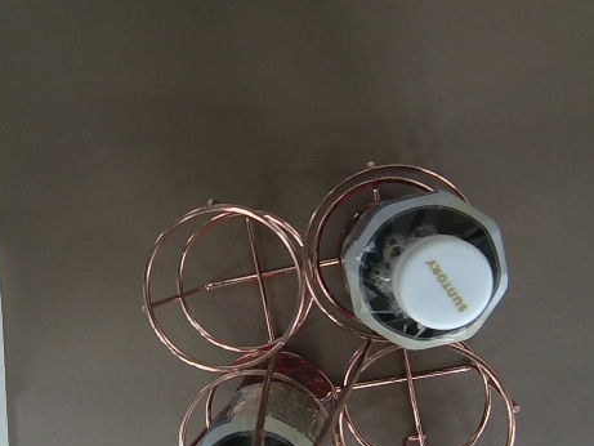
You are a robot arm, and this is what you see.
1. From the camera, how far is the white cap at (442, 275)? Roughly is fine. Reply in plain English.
The white cap at (442, 275) sits about 21cm away.
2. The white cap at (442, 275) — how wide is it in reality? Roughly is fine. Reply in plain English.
Around 3cm, I'd say.
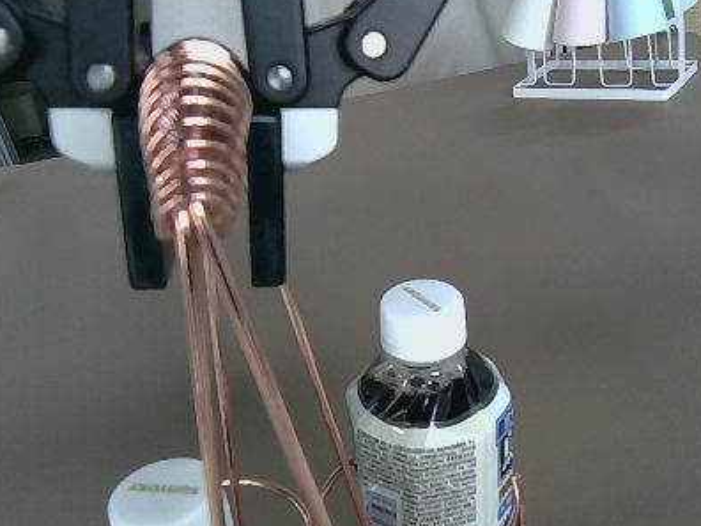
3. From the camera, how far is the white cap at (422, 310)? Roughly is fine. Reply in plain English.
The white cap at (422, 310) sits about 28cm away.
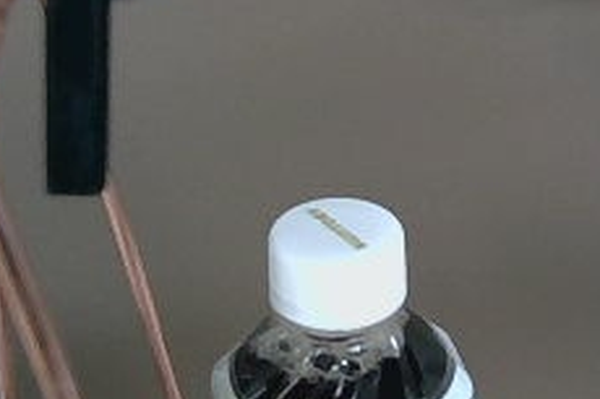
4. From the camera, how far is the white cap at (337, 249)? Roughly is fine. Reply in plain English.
The white cap at (337, 249) sits about 26cm away.
